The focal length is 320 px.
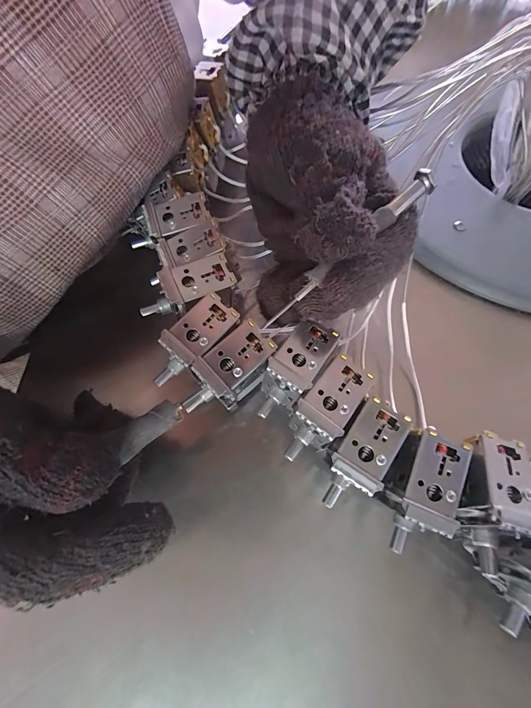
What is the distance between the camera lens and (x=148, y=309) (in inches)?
7.07

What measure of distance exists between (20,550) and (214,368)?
0.097 meters

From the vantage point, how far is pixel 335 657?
35.6 cm

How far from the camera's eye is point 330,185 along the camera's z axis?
0.456 feet

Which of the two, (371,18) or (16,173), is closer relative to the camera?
(16,173)

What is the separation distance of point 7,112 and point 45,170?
0.081ft

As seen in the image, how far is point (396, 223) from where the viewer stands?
14.0 centimetres

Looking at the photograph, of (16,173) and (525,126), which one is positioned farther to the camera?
(525,126)

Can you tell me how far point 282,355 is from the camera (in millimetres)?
153

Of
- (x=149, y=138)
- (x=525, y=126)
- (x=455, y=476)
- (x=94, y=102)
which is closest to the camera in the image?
(x=455, y=476)

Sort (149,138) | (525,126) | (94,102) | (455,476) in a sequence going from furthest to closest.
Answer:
(525,126) → (149,138) → (94,102) → (455,476)

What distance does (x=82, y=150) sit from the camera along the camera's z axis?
0.162m

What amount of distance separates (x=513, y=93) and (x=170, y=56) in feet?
0.713

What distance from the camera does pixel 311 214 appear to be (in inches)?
5.26

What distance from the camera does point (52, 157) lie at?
6.04 inches

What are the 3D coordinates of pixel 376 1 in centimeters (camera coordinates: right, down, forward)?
(6.3, -20.0, 18.1)

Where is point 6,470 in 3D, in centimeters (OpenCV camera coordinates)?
(-9.1, 4.1, 11.2)

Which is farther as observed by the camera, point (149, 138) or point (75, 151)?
point (149, 138)

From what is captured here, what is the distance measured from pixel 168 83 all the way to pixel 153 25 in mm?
24

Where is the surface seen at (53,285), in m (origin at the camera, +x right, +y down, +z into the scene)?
(-0.118, -0.038, 0.177)

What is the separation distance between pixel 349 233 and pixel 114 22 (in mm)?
149

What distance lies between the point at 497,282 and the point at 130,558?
0.915 feet

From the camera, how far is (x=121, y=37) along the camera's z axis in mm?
150
